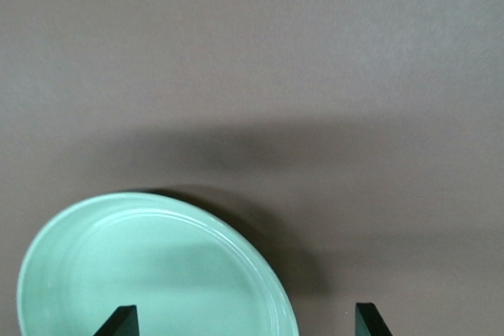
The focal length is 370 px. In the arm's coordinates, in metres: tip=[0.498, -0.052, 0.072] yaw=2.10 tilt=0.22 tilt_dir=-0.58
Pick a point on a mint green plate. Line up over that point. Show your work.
Mint green plate: pixel (155, 299)
Spot straight below the gripper: (268, 263)
Offset right in the picture ≈ -0.086 m
Offset up in the picture ≈ -0.045 m
Picture right, in the arm's axes = (cos(yaw), sin(yaw)) = (cos(2.10), sin(2.10)) = (-0.505, 0.863)
Picture up, in the arm's axes = (-sin(yaw), cos(yaw)) = (-0.863, -0.505)
Move = offset right × picture right + offset up × picture up = -0.086 × (-0.505, 0.863) + (-0.045) × (-0.863, -0.505) = (0.082, -0.051) m
Goal = tip + move = (0.498, -0.052) + (0.082, -0.051) = (0.580, -0.103) m
Length of the move = √(0.082² + (-0.051)²) = 0.097 m
Already lined up (within 0.02 m)? 0.097 ≥ 0.02, so no
